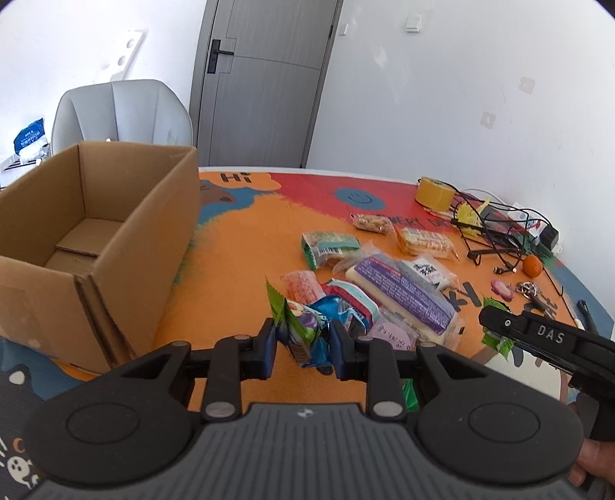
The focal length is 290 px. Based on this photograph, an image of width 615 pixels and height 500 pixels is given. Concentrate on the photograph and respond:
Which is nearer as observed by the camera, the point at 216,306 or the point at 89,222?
the point at 216,306

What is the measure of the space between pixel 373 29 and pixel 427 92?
1.997 feet

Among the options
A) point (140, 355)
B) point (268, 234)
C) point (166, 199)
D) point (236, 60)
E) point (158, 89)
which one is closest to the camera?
point (140, 355)

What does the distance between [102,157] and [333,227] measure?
30.0cm

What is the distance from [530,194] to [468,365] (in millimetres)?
840

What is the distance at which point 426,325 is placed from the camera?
0.225m

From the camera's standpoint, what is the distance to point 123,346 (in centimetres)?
12.8

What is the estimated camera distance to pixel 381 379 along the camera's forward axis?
7.4 cm

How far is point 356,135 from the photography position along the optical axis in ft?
4.674

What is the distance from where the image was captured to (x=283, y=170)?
1.763 ft

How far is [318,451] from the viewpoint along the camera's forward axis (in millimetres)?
47

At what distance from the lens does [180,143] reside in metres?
0.779

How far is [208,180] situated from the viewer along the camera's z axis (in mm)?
433

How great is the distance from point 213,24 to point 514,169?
1.713 m

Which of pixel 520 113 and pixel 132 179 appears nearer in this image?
pixel 132 179

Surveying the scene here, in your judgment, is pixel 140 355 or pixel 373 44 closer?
pixel 140 355

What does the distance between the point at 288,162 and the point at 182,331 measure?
1942 millimetres

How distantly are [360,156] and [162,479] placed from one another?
1.530 m

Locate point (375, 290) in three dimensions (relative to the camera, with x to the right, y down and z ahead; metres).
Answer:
(0.064, 0.030, 0.252)

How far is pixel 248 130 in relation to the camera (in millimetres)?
1743

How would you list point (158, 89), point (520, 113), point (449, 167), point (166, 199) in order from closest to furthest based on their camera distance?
1. point (166, 199)
2. point (520, 113)
3. point (158, 89)
4. point (449, 167)

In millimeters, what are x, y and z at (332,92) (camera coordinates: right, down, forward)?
(177, -1046, 1596)

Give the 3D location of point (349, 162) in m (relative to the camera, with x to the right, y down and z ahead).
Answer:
(0.251, -0.529, 1.521)
